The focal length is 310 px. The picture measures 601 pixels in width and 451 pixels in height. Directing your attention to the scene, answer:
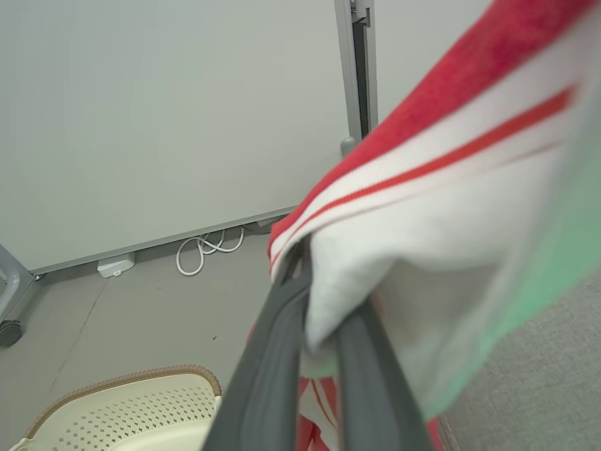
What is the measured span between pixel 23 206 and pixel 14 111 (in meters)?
0.244

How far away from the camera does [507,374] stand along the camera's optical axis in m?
0.185

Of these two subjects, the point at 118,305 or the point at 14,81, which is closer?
the point at 14,81

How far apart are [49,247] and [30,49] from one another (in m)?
0.503

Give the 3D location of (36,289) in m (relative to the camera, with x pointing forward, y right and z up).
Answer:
(0.932, -0.779, -0.190)

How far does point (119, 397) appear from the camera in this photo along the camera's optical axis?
1.582 ft

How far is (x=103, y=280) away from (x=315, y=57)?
822mm

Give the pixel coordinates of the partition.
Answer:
(5,331)

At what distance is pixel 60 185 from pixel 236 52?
1.680ft

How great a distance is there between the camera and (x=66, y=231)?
0.816 meters

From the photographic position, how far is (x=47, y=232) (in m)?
0.809

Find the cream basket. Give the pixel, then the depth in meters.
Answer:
(130, 401), 0.490 meters

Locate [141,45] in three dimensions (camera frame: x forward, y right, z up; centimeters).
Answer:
(58.1, -29.9, 33.8)

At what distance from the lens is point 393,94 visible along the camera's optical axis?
690 mm

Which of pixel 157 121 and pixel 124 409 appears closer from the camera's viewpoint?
pixel 124 409

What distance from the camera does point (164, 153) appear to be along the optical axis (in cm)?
71.9

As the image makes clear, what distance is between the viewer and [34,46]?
0.562 meters

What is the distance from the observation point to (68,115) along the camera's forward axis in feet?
2.113

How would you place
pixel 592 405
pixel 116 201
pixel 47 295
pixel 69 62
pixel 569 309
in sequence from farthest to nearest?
pixel 47 295, pixel 116 201, pixel 69 62, pixel 569 309, pixel 592 405
